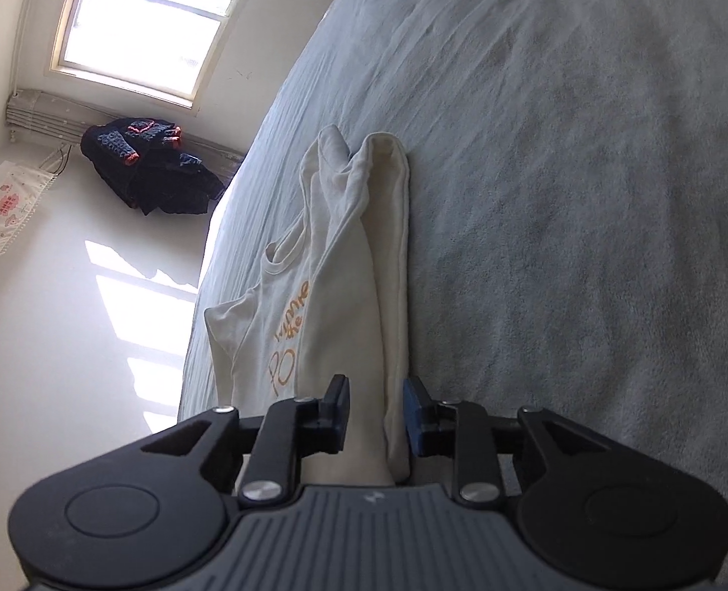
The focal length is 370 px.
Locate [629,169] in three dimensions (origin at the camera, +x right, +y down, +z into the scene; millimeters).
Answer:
(97, -47, 105)

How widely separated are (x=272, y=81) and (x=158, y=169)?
3.244 ft

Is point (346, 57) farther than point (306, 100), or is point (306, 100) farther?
point (306, 100)

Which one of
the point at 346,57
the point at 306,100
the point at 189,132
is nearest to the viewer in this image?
the point at 346,57

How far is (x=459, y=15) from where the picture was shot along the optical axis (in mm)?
244

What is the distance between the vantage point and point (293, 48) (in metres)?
2.029

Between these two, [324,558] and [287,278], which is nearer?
[324,558]

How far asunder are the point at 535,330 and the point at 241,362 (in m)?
0.405

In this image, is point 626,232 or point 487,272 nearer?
point 626,232

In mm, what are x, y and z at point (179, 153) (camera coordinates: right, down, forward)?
(-1277, -980, 2212)

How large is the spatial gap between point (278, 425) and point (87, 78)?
3178mm

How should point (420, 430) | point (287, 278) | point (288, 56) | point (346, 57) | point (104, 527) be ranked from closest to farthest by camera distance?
point (104, 527) < point (420, 430) < point (287, 278) < point (346, 57) < point (288, 56)

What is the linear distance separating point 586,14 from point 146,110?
296.7 cm

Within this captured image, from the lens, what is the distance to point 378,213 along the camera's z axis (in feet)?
0.797

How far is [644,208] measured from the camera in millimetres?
98

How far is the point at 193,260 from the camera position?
2412 mm

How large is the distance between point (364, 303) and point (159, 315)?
2.270 m

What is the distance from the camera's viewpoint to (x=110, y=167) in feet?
6.822

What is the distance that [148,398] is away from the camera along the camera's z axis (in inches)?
68.34

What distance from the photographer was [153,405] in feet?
5.680

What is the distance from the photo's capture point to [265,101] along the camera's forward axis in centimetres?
231.7

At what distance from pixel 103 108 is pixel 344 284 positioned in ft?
10.133

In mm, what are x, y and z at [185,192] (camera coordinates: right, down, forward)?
(-1235, -707, 2290)
